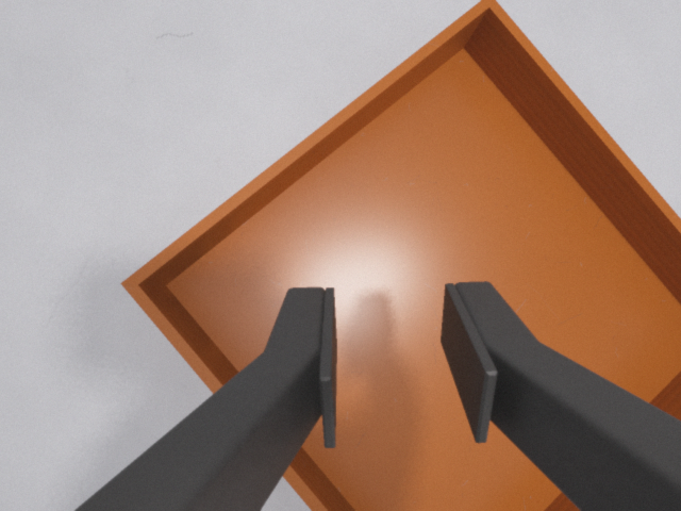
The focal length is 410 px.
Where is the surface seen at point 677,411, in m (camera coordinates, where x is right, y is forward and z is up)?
(0.138, 0.167, -0.064)

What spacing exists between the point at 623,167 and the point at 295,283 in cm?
13.8

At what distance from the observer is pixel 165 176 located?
17.7 centimetres

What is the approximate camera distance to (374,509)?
0.169 m

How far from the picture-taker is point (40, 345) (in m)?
0.168

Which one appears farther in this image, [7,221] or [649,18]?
[649,18]

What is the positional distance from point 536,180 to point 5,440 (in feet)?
0.803

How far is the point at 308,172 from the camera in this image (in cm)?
17.8

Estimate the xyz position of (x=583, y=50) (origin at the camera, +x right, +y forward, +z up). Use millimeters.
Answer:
(116, 195, 98)

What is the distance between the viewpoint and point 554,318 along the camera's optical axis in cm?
18.1

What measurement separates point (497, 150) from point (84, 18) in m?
0.189

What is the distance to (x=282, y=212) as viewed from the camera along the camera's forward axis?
0.577ft

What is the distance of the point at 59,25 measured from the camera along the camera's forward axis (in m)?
0.179

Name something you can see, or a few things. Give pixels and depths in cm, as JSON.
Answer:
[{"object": "tray", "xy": [431, 215], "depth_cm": 18.0}]

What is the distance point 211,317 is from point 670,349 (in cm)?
20.3

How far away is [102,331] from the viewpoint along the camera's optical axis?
0.170 metres
